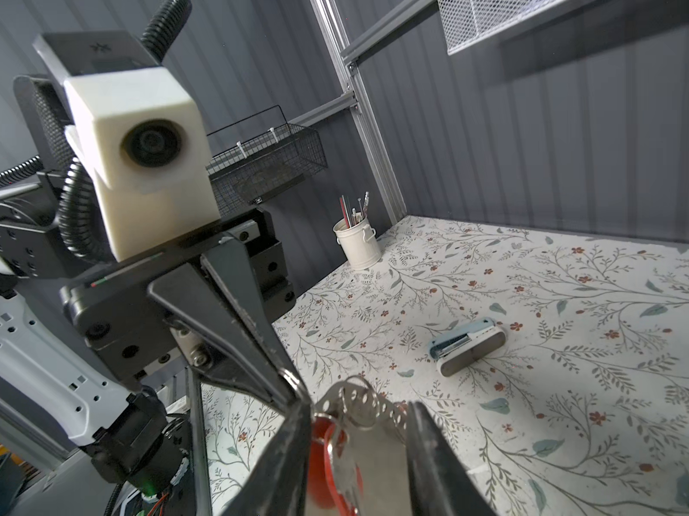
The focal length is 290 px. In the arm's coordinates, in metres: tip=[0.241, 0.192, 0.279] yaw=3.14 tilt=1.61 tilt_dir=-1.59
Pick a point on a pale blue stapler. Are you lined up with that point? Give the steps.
Pale blue stapler: pixel (464, 345)
Where the gripper would land if lowered straight down: below the image
Error right in the image ~ 0.071 m
Error up in the image ~ 0.251 m
Image right, in the arm's axes = (cos(yaw), sin(yaw)) = (cos(3.14), sin(3.14)) = (-1.000, 0.002)
Image up, in the arm's axes = (-sin(yaw), cos(yaw)) = (-0.002, -1.000)
Move = error right * image right + error up * image up = 0.071 * (-1.000, 0.002) + 0.251 * (-0.002, -1.000) = (-0.072, -0.251) m
Goal = tip + move = (0.241, 0.192) + (-0.072, -0.251) = (0.169, -0.059) m
Length of the move = sqrt((-0.072)**2 + (-0.251)**2) = 0.261 m
Lined up (within 0.02 m)? 0.261 >= 0.02, so no
